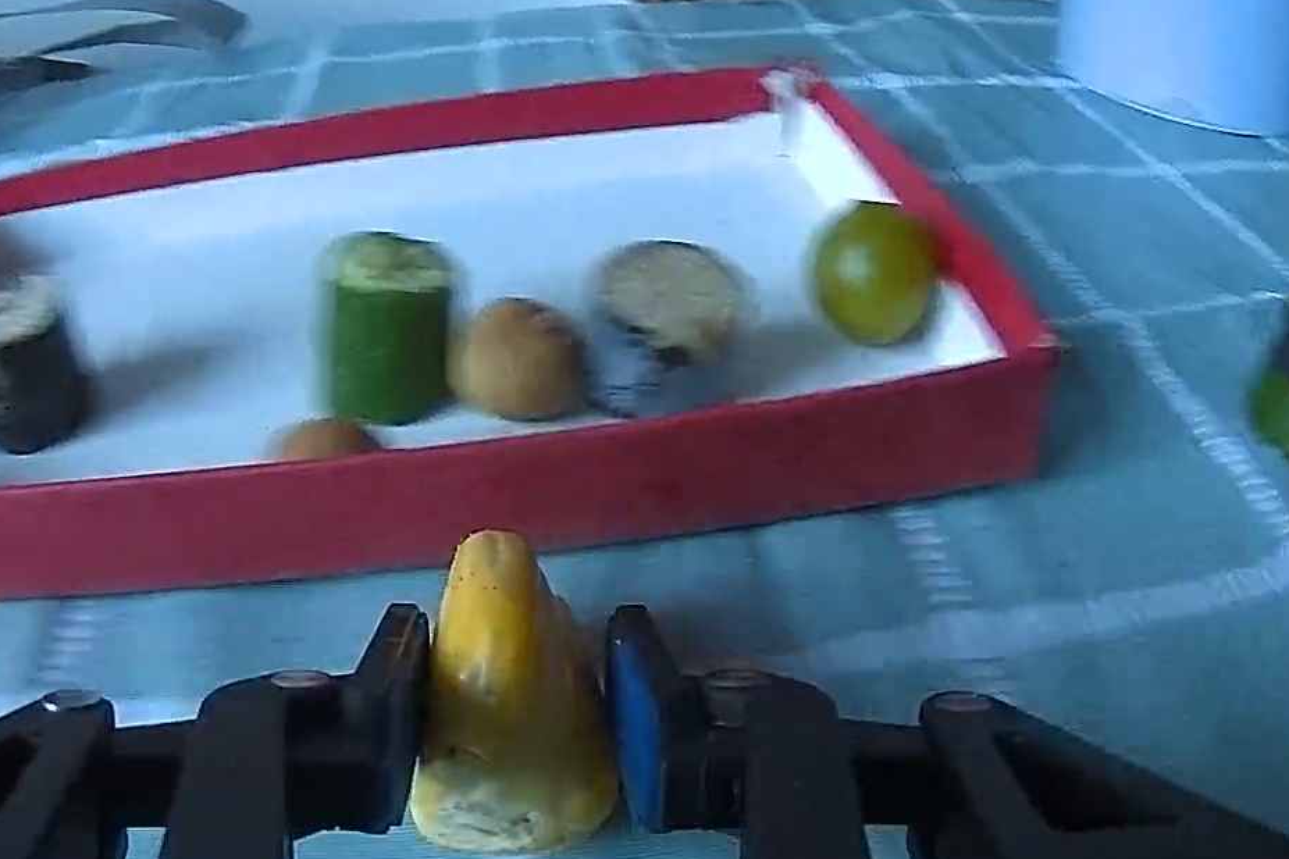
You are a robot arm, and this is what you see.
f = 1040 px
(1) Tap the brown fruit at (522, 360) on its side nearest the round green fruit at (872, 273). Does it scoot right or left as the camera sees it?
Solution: left
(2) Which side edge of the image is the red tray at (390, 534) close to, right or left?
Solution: left
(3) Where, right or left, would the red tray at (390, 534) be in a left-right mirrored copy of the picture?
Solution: right
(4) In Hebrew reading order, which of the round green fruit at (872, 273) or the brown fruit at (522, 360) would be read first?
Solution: the round green fruit
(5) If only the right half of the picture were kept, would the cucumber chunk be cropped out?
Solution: yes
